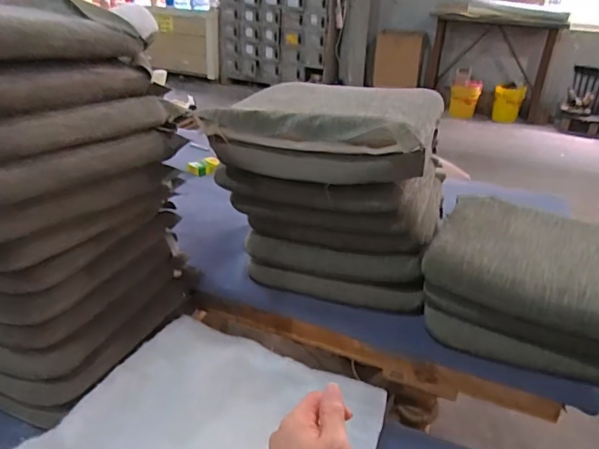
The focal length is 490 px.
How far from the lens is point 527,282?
91.0cm

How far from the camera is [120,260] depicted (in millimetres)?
1022

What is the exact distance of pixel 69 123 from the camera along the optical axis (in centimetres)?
76.9

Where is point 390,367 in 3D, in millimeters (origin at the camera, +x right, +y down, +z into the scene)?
(210, 330, 1122)

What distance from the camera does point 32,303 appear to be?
860mm

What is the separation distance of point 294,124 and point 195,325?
1.823ft

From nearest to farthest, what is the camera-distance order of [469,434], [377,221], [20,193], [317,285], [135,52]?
[20,193]
[135,52]
[377,221]
[317,285]
[469,434]

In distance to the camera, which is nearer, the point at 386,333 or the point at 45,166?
the point at 45,166

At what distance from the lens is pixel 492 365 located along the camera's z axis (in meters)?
1.043

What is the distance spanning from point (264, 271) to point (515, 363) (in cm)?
58.9

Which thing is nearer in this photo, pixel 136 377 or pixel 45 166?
pixel 45 166

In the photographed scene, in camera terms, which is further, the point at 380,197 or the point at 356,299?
the point at 356,299

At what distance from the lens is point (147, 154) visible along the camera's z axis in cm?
92.4

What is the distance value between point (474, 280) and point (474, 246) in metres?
0.098

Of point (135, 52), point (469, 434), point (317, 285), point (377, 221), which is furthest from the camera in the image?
point (469, 434)

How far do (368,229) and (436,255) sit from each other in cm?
15.4

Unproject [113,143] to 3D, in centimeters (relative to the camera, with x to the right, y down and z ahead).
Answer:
(-33.0, -14.4, 86.3)

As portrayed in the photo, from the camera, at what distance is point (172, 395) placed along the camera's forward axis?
988 millimetres

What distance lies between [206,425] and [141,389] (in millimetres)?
157

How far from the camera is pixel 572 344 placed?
87.6cm

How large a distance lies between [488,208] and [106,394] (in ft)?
3.060

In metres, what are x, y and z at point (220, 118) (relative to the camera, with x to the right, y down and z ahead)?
(-0.155, -0.209, 0.957)

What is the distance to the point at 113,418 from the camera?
921mm
